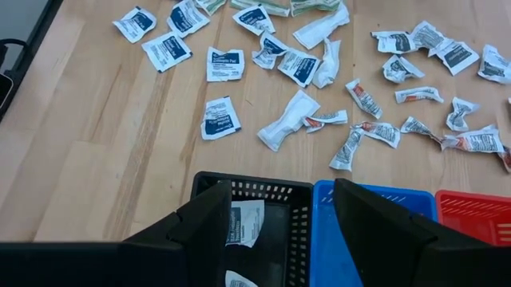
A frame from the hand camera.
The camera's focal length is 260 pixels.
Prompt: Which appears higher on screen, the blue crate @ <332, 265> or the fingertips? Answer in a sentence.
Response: The fingertips are higher in the image.

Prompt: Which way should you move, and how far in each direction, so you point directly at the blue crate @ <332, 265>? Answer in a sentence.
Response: The planar move that aligns the end effector with the blue crate @ <332, 265> is 67 millimeters to the right and 152 millimeters down.

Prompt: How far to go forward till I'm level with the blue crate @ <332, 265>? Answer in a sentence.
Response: The axial distance from the jaws to the blue crate @ <332, 265> is 107 millimeters.

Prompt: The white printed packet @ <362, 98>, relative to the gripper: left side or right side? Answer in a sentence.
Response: Aligning the TCP with the white printed packet @ <362, 98> requires a shift to the right.

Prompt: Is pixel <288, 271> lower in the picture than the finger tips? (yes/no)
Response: Yes.

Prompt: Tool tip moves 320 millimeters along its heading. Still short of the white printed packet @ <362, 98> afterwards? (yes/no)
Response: no

